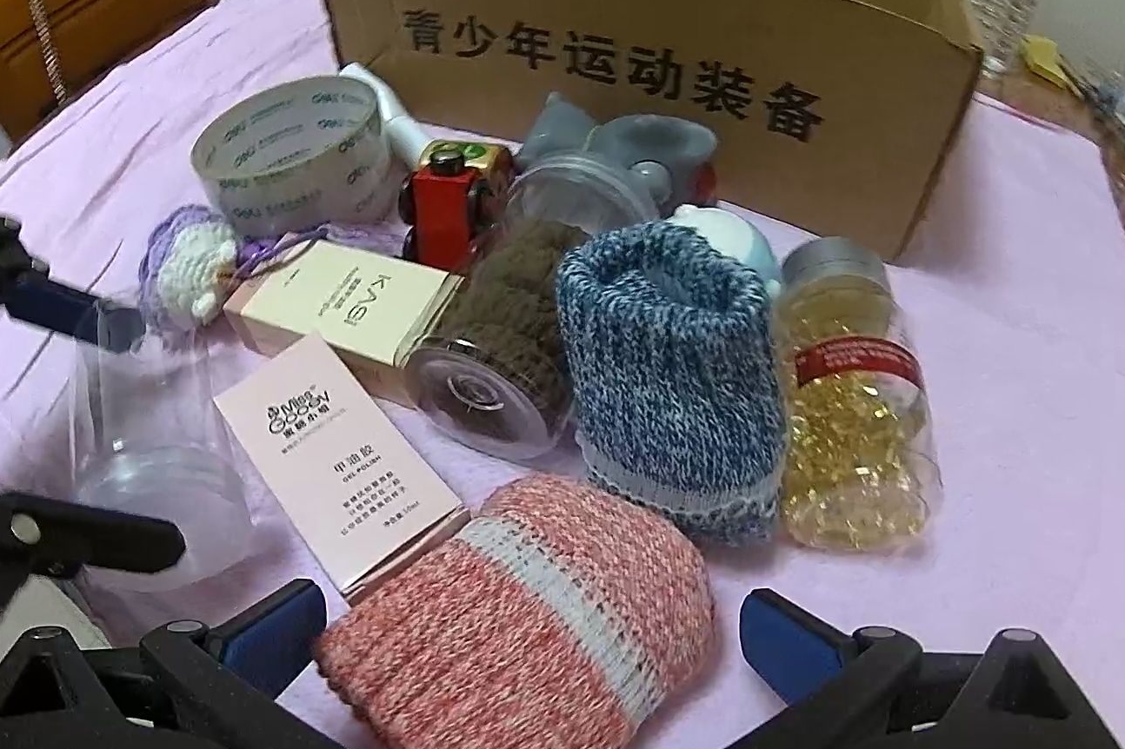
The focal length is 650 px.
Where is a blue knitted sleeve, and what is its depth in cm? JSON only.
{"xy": [671, 375], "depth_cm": 13.5}
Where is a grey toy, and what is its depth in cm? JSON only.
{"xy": [628, 149], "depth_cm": 21.0}
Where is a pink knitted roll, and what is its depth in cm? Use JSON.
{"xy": [523, 627], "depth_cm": 13.7}
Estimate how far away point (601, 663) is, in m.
0.135
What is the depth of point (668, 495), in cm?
15.6
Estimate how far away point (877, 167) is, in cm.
20.5
